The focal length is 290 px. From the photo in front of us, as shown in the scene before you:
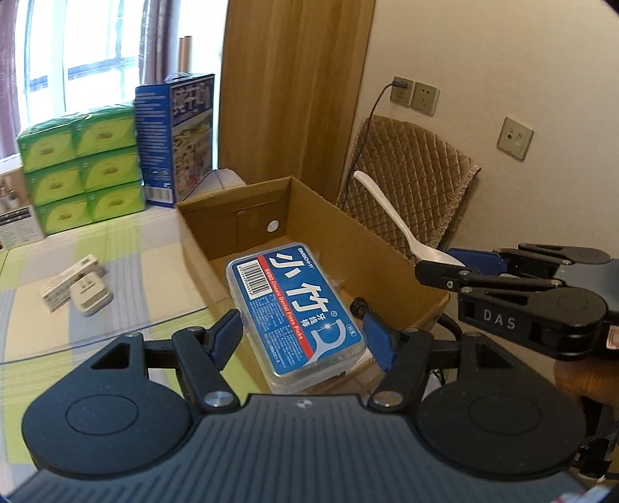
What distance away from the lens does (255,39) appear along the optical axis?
601 mm

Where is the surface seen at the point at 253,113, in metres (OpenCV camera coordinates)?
(-0.140, -0.372, 0.738)

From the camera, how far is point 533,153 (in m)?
0.508

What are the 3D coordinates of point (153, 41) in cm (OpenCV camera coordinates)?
(-70.5, -95.9, 96.3)

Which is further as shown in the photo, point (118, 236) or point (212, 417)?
point (118, 236)

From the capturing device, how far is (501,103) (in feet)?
1.747

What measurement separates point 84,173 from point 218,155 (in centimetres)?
38.4

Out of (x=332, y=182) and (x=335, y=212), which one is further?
(x=332, y=182)

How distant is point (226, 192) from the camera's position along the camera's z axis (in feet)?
1.415

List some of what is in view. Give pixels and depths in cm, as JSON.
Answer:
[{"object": "blue milk carton", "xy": [176, 139], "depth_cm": 52.8}, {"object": "spoon", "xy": [422, 249], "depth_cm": 22.2}, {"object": "blue label", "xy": [296, 306], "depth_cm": 14.7}, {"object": "open cardboard box", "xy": [391, 263], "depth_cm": 37.3}, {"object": "white charger", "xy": [91, 294], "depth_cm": 35.2}, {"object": "small white carton", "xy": [64, 281], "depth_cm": 34.5}]

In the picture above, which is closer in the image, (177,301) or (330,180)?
(177,301)

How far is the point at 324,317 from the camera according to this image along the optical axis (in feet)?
0.471

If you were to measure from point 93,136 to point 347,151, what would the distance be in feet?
2.805

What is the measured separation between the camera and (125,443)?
39 millimetres

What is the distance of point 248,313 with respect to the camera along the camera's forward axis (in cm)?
14.4

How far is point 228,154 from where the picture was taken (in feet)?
2.526

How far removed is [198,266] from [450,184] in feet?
2.070

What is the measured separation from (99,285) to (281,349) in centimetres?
39.2
